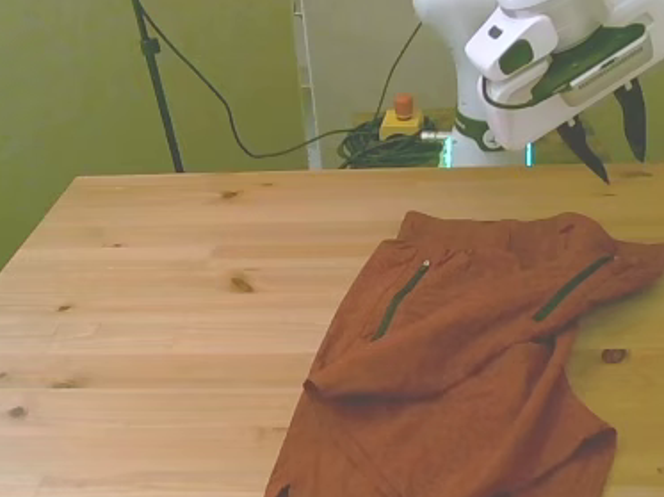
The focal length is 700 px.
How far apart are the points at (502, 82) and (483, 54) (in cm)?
3.3
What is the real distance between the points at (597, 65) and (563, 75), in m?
0.03
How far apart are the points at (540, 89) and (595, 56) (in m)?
0.06
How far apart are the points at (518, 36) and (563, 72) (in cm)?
6.6
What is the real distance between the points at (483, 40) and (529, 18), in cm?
5.8
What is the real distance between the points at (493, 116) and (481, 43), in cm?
6.7
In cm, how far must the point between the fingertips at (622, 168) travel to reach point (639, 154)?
2.5
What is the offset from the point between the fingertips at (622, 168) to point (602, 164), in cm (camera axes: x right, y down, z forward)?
-2.7, -0.2, -2.1
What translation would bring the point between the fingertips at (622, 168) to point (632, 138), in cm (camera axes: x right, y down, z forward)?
0.2, -2.8, -2.7
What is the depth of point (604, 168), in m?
0.70
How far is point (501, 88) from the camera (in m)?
0.62
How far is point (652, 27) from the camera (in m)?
0.63
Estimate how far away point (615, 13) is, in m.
0.62
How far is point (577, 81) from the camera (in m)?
0.64
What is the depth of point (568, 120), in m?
0.67
